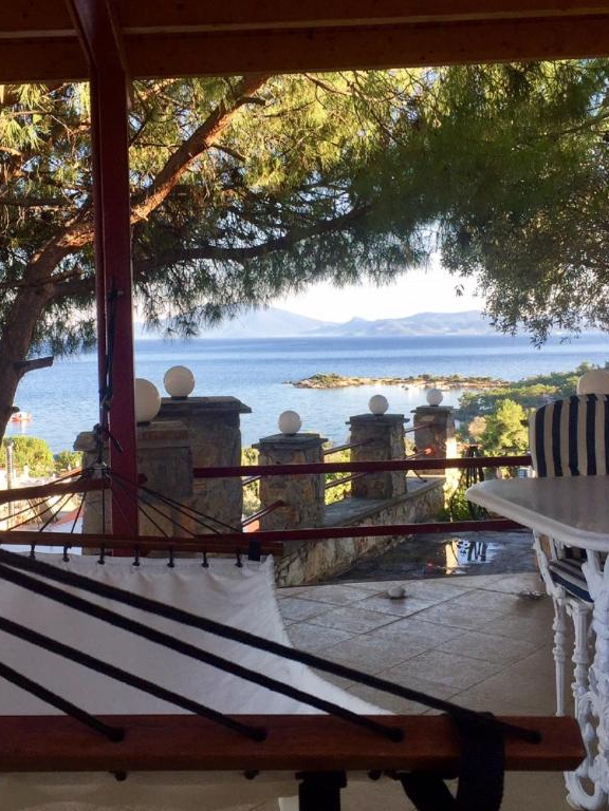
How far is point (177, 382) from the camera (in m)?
5.47
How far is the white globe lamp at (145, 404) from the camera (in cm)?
423.6
